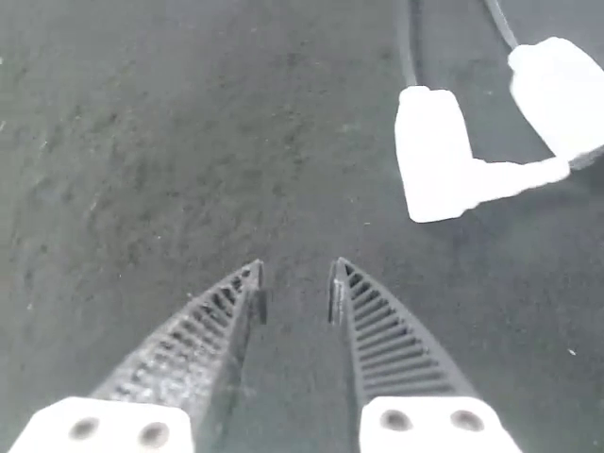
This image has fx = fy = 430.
Between the spot at pixel (109, 214) and the angled plug near (438, 155), the one lying at greater depth is the spot at pixel (109, 214).
Of the spot at pixel (149, 33) and the spot at pixel (588, 133), the shallower in depth is the spot at pixel (588, 133).
The spot at pixel (588, 133) lies at a distance from the spot at pixel (147, 80) of about 206 mm.
